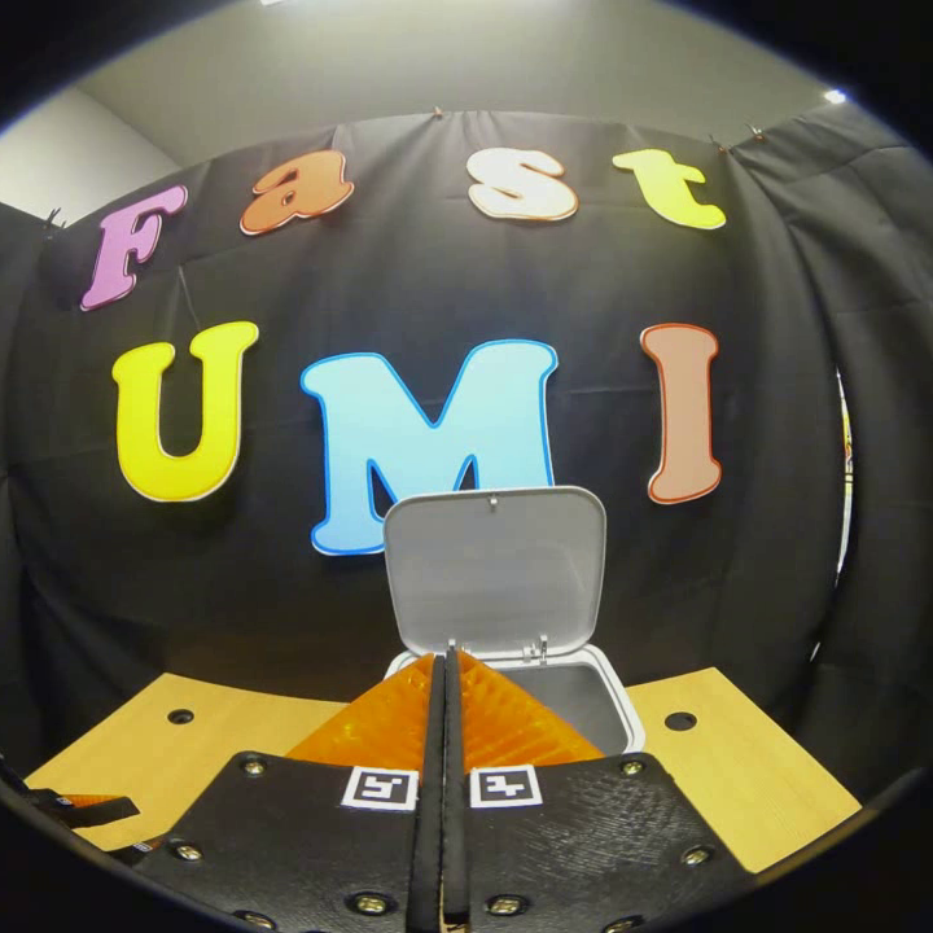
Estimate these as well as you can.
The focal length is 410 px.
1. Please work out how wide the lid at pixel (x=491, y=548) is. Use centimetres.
18.8 cm
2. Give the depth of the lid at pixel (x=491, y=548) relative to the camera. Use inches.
13.4 in
